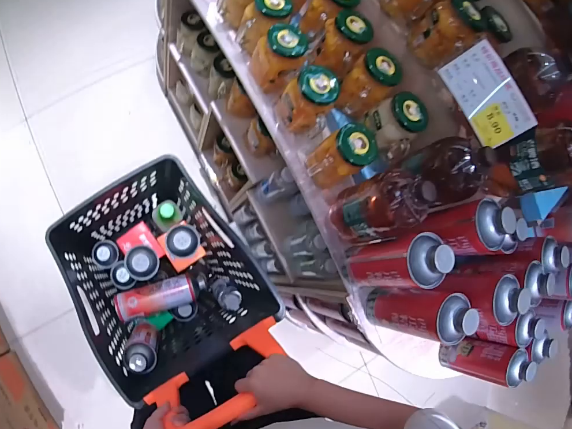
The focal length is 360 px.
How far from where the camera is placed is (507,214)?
1.457 ft

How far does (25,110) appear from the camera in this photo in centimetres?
117.8

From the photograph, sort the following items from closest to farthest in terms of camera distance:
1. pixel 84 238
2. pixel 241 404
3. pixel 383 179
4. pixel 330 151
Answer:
pixel 241 404, pixel 383 179, pixel 330 151, pixel 84 238

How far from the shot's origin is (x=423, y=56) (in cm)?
56.1

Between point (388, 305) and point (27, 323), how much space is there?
134.6 cm

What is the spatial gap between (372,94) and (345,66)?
68 millimetres

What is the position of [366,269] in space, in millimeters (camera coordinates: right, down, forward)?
(138, 91, 586)

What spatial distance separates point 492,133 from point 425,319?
30.3 centimetres

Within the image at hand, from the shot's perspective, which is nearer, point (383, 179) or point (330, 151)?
point (383, 179)

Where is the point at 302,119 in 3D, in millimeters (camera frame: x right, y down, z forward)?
(31, -168, 611)

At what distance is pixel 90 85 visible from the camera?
1.262 metres

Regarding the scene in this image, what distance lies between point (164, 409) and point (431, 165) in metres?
0.577

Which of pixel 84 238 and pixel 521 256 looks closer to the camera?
pixel 521 256

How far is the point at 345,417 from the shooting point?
15.97 inches

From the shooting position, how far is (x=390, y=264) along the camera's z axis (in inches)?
21.77

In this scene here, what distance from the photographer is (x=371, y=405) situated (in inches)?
15.95

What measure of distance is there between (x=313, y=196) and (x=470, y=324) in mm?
357

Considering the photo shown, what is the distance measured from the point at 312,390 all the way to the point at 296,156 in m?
0.396

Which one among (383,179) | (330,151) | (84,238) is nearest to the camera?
(383,179)

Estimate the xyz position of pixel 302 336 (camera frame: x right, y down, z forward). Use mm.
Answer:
(68, 456, 1282)

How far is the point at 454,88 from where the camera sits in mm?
485

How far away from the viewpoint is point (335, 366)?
137.6 cm
